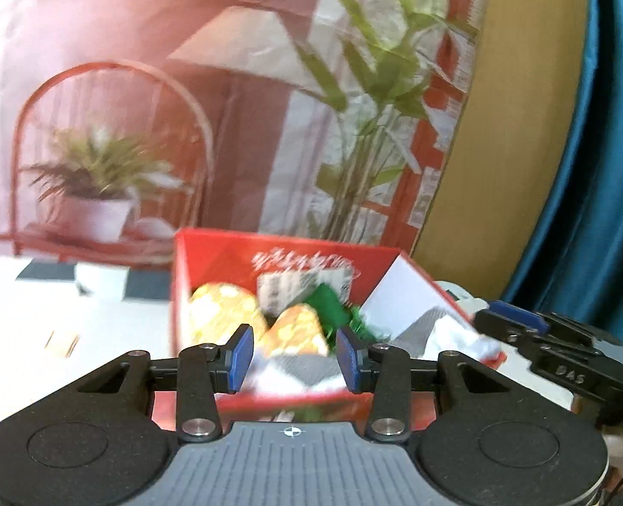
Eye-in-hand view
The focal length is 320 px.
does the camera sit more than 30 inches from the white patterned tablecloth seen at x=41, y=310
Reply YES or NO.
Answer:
NO
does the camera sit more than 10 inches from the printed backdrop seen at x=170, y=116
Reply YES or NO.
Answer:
YES
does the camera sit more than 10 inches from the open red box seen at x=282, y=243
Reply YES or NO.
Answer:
YES
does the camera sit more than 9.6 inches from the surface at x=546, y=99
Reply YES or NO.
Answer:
YES
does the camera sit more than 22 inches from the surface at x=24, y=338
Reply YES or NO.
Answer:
NO
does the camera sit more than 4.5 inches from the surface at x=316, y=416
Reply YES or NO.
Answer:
YES
